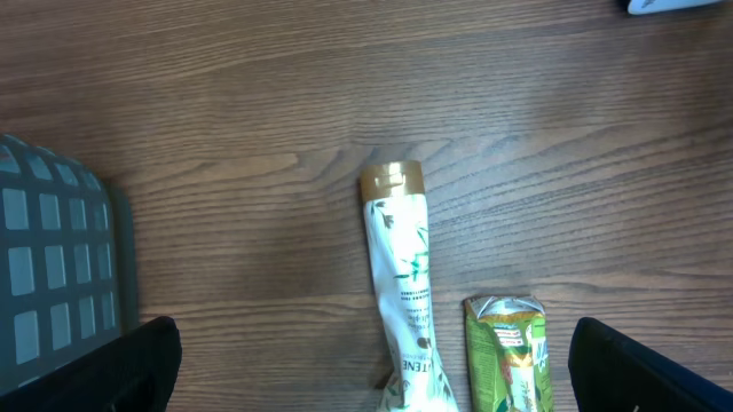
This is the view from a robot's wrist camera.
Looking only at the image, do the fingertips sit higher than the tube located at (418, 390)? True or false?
true

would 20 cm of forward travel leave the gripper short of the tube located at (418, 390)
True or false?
false

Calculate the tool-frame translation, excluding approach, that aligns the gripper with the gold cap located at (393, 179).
right 1.9 cm and down 2.7 cm

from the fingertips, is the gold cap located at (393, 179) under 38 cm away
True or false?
true

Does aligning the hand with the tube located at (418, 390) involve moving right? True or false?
true

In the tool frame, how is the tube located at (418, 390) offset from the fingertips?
right 3.5 cm, down 14.7 cm and forward 9.8 cm

